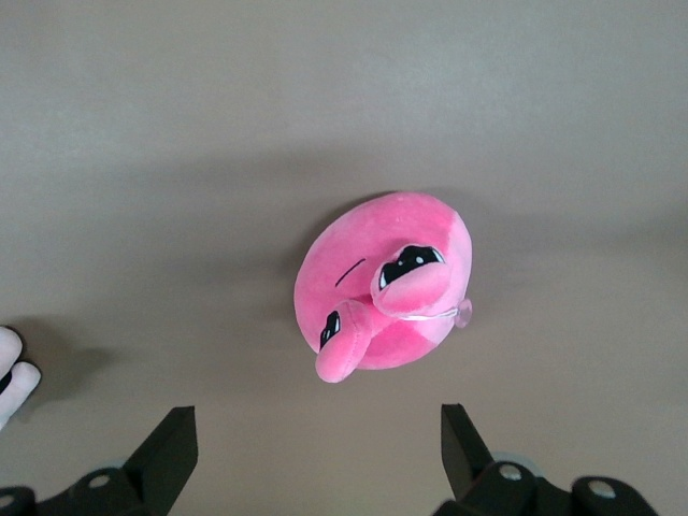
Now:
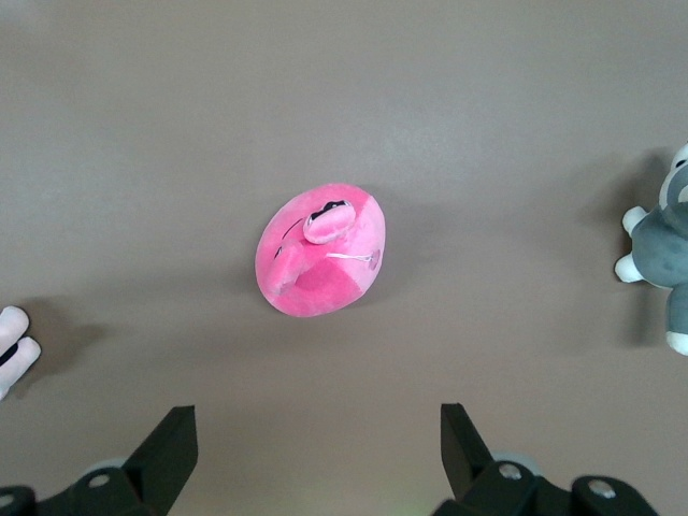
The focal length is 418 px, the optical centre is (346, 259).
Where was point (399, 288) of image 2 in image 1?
[476, 319]
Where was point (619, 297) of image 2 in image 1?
out of view
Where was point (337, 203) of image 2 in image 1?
[422, 254]
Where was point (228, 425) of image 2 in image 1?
[261, 459]
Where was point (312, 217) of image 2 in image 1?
[385, 276]
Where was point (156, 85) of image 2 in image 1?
[153, 42]
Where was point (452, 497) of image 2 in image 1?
on the gripper
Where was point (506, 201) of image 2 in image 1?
[635, 212]
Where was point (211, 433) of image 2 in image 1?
[242, 467]
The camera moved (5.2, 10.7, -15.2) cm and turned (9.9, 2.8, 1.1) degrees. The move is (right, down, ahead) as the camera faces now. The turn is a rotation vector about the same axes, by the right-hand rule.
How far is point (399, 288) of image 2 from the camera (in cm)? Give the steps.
In image 1: (476, 319)
Lens distortion: small
Corrected for the turn = (476, 319) rotated by (-9.9, -2.8, -1.1) degrees = (460, 392)
Parallax in y = 392 - 288 = 104 px
Pixels from centre = 392 - 259 = 133 px
Depth = (focal length * move down - pixels from centre * move ahead) / parallax = (418 * 10.7 - 133 * (-15.2)) / 104 = (4472.6 - (-2021.6)) / 104 = 6494.2 / 104 = 62.4 cm
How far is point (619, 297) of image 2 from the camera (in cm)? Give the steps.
In image 1: out of view, so can't triangulate
Depth ~ 63.1 cm
